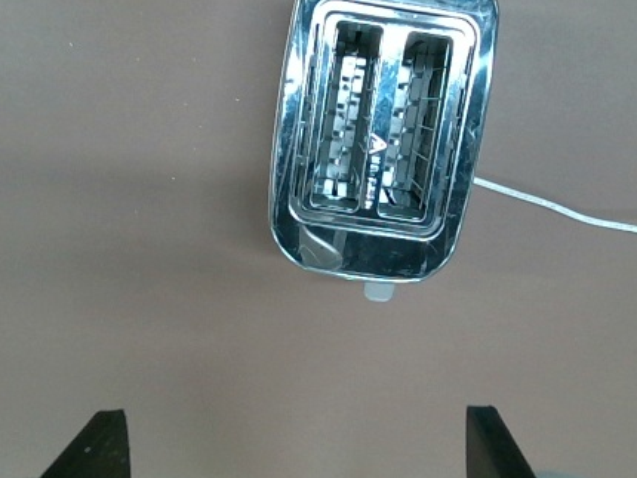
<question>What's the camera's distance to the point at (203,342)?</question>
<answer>About 26.1 inches</answer>
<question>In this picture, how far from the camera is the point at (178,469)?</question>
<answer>About 27.6 inches</answer>
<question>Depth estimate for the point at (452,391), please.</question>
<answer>About 26.2 inches</answer>
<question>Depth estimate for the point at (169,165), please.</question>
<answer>About 24.2 inches</answer>
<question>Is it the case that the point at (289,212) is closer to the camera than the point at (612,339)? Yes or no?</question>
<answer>Yes</answer>
